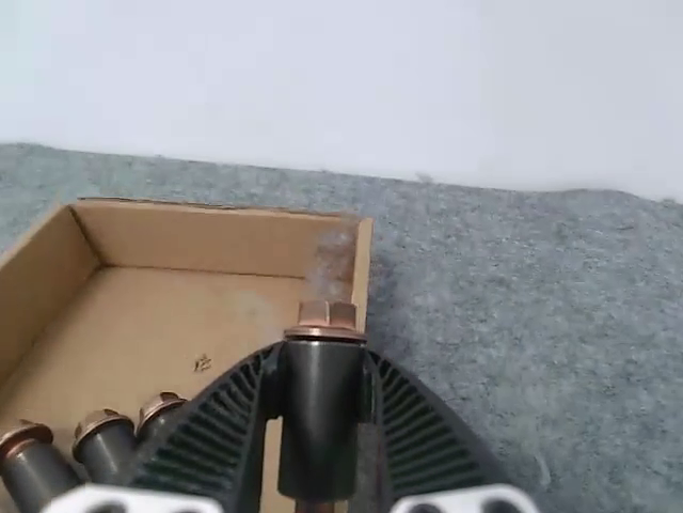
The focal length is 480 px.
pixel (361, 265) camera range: 18.9cm.
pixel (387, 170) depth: 33.5cm.
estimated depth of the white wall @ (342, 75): 29.6cm.
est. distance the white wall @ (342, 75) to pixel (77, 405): 22.5cm.
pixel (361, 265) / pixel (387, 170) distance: 16.1cm.
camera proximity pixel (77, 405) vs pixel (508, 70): Pixel (77, 405).
